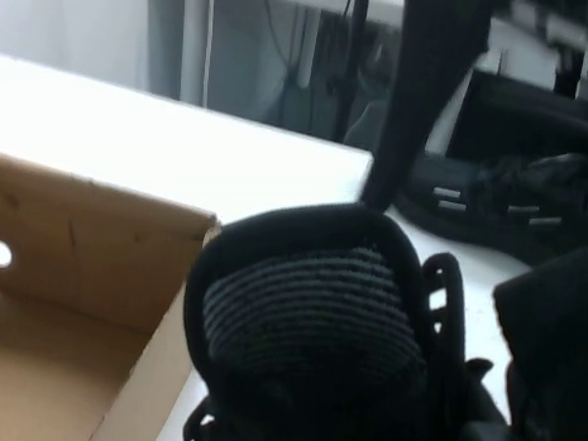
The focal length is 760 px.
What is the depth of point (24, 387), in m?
0.53
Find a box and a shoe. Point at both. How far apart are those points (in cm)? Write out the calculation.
Box: pixel (18, 356), depth ≈ 55.1 cm
Shoe: pixel (540, 209), depth ≈ 67.2 cm
Offset across the image ≈ 43.6 cm
Depth offset = 67.2 - 55.1 = 12.1 cm
Distance = √(offset across the image² + depth offset²) = √(43.6² + 12.1²) = 45.2 cm
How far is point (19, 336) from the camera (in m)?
0.57
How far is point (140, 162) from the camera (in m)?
0.77
